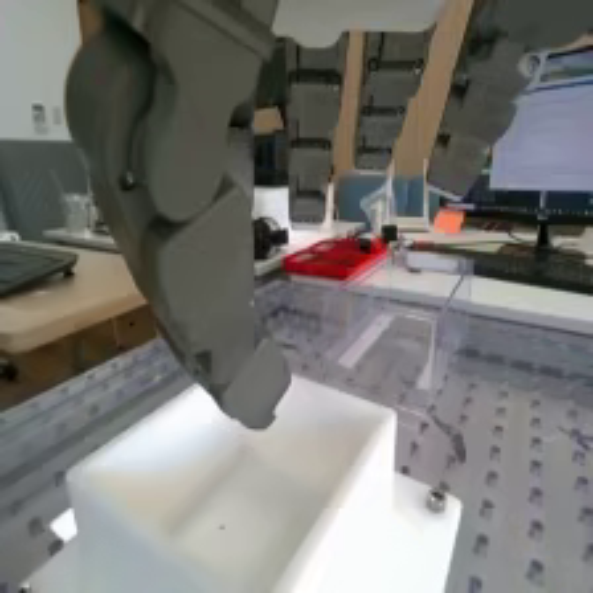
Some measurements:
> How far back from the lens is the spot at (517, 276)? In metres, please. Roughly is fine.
0.8
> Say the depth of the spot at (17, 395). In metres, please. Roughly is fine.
1.9
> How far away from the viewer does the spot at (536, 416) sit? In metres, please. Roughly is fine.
0.3
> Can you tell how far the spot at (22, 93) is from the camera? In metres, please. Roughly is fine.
3.5
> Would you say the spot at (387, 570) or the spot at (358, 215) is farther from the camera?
spot at (358, 215)
